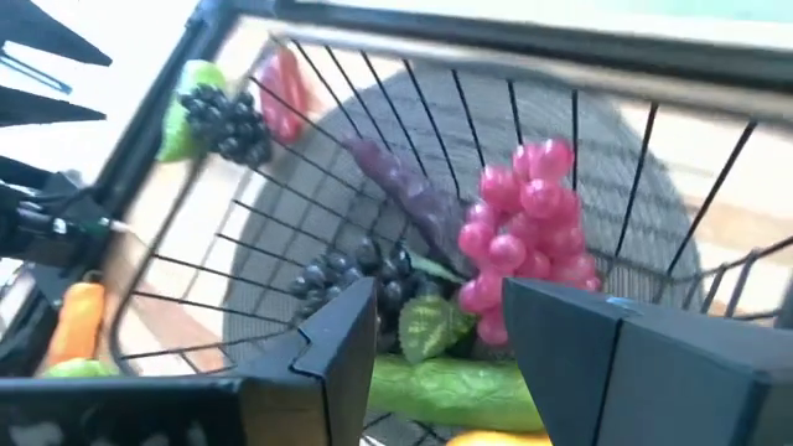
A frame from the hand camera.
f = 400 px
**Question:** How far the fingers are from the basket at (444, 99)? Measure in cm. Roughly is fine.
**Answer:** 26

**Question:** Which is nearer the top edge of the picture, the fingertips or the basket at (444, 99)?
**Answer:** the basket at (444, 99)

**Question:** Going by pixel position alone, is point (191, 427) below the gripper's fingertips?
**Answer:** yes

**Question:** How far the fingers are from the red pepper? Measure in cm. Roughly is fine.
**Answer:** 37

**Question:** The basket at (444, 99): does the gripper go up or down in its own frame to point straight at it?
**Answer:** up

